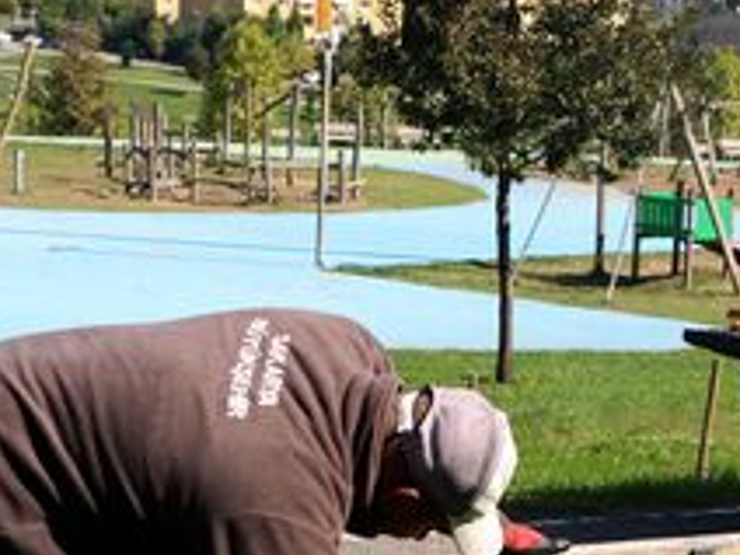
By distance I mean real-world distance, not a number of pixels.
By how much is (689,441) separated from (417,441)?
9934 mm

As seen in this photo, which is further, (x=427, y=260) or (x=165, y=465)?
(x=427, y=260)

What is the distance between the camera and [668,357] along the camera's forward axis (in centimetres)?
2066

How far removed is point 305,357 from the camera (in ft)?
11.8

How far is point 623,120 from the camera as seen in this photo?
17642 mm

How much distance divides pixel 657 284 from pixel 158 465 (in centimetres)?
2735

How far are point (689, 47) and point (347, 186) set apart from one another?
23.5 m

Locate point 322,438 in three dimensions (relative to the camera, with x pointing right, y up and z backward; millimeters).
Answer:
(-74, -254, -3548)

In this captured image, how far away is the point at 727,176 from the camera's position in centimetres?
4996

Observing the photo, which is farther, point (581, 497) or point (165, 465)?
point (581, 497)

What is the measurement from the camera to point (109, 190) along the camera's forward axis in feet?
134

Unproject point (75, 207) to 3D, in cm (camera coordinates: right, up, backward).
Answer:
(-492, 116, -3808)

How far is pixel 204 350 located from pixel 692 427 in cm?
1082

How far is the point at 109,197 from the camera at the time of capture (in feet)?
130

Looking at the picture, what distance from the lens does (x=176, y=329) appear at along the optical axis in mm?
3643

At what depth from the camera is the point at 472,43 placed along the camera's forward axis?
56.4ft

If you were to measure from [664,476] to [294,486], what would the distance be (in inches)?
338

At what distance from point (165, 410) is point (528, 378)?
14.7 m

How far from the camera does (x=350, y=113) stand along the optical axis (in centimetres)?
5522

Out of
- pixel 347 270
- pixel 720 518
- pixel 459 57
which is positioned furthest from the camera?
pixel 347 270

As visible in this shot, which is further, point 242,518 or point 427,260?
point 427,260

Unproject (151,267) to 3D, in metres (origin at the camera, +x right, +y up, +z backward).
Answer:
(-2.78, 0.13, -28.97)

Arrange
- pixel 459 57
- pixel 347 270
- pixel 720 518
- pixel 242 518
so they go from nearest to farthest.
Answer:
pixel 242 518 → pixel 720 518 → pixel 459 57 → pixel 347 270
